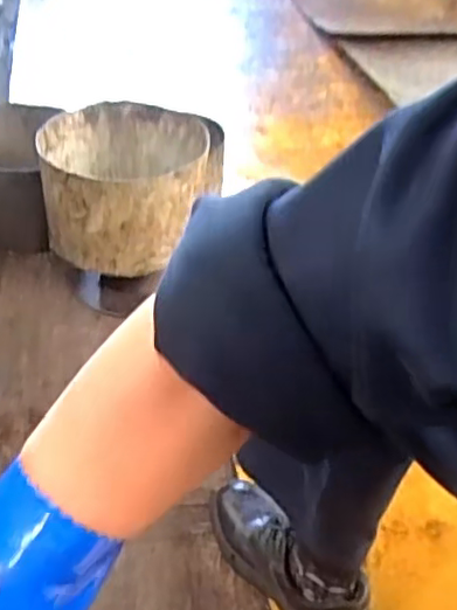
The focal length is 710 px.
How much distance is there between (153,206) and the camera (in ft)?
3.525

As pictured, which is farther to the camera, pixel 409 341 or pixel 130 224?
pixel 130 224

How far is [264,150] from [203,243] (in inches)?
53.48

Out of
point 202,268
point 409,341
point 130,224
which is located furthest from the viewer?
point 130,224

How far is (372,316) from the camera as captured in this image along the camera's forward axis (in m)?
0.243

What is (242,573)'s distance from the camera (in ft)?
2.839

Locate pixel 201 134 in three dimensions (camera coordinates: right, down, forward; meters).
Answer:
(-0.047, -0.273, 1.180)

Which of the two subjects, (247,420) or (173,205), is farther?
(173,205)

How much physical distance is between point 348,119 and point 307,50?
432 millimetres

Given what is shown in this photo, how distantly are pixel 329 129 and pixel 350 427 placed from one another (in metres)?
1.460

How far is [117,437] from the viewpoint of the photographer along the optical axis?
29.5cm

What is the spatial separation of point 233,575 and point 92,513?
0.620m

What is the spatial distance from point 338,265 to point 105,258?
0.886 m

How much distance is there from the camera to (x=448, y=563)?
0.910 meters

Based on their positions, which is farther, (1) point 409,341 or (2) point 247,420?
(2) point 247,420

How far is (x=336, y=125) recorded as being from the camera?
167.9cm

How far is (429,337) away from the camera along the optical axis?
23.5cm

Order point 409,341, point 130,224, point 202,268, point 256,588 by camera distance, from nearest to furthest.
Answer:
point 409,341 → point 202,268 → point 256,588 → point 130,224

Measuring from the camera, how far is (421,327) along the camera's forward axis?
23.5cm

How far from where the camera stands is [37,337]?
3.798 feet

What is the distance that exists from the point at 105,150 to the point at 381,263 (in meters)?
1.084

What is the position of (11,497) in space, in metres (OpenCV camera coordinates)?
(-0.101, 0.090, 0.317)

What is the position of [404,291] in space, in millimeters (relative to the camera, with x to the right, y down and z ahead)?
(56, -4, 237)
